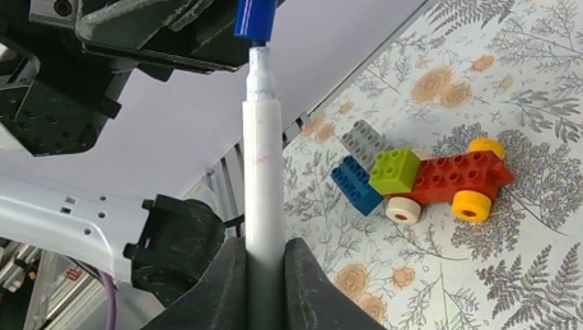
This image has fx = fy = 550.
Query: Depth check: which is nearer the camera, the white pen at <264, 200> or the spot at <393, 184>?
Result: The white pen at <264, 200>.
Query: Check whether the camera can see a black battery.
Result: Nope.
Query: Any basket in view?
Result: Nope.
